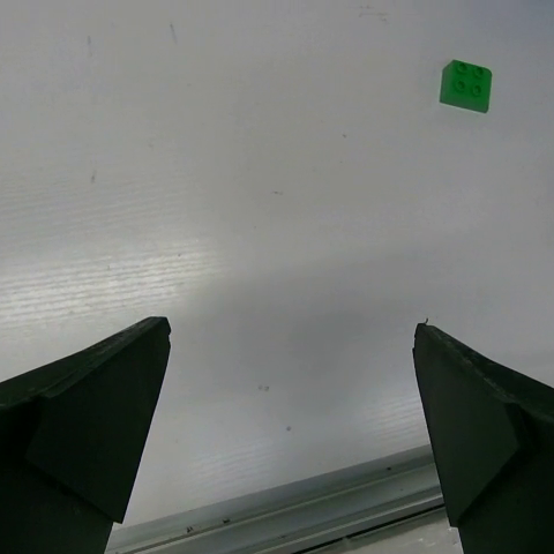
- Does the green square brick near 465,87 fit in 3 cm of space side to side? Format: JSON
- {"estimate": false}
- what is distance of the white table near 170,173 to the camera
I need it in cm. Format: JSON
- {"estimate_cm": 35.6}
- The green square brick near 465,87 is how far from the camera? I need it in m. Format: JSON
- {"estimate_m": 0.393}
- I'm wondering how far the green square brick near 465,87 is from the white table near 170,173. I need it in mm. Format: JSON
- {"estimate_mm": 263}
